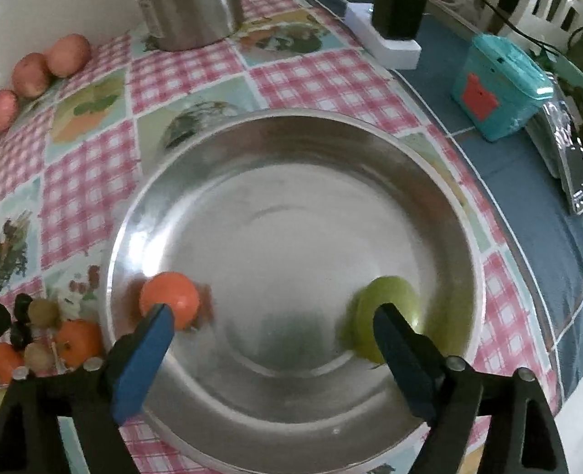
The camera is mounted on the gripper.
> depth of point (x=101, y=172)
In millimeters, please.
207 millimeters
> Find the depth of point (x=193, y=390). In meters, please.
0.148 meters
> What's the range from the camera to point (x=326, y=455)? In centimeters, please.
12.1 centimeters
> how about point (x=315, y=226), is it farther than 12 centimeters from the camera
yes
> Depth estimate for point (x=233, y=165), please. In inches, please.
7.6 inches
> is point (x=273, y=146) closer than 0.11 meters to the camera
no
